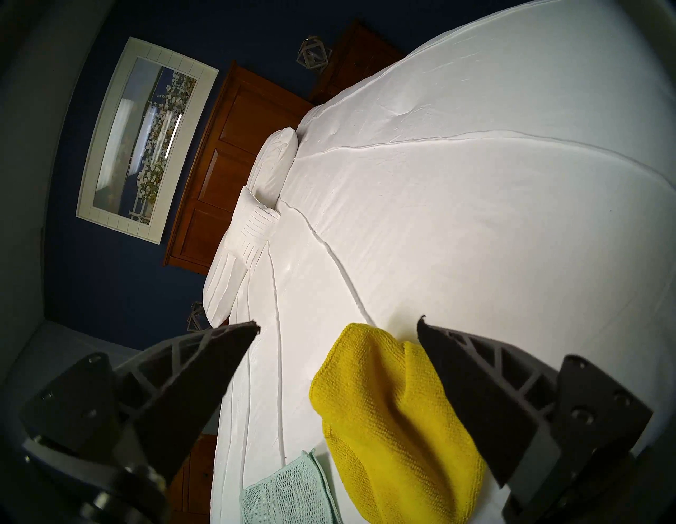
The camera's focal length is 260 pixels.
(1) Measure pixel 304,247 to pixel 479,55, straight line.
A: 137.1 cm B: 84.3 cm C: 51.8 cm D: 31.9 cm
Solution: C
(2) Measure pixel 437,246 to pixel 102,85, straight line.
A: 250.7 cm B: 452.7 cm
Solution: A
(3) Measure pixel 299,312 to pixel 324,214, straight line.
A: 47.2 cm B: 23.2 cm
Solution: B
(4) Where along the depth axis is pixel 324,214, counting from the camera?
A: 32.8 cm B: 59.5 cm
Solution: B
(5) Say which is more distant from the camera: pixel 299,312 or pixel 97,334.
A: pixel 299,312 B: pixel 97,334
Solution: B
